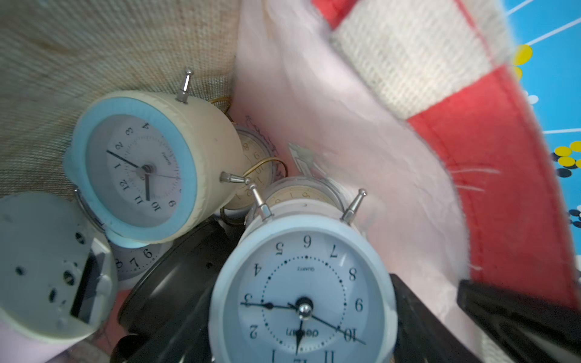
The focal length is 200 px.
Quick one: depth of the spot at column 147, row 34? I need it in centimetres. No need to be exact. 8 cm
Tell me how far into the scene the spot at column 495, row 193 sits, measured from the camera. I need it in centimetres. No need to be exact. 8 cm
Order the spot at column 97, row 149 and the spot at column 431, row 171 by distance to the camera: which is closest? the spot at column 431, row 171
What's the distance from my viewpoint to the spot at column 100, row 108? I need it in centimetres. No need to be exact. 10 cm
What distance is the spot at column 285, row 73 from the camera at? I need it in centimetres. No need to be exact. 10 cm
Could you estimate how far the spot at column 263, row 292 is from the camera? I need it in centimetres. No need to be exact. 9 cm
